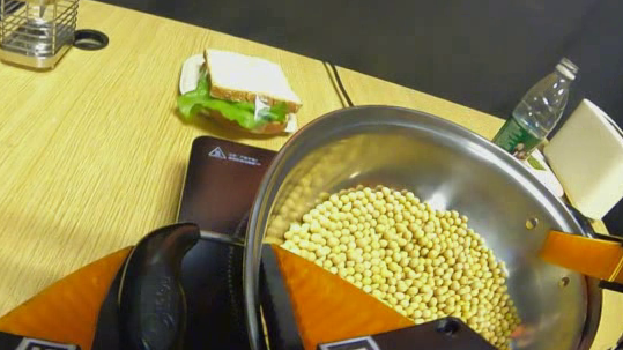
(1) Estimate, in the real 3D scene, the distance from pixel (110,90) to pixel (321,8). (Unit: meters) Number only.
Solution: 0.42
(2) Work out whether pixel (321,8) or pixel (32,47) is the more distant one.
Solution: pixel (321,8)
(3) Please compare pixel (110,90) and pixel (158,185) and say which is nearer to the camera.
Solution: pixel (158,185)
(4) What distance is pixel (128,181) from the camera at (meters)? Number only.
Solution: 0.29
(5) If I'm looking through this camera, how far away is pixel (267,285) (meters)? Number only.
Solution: 0.11
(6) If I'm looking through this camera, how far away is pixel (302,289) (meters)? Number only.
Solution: 0.11
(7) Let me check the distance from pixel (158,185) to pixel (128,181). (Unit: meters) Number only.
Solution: 0.03
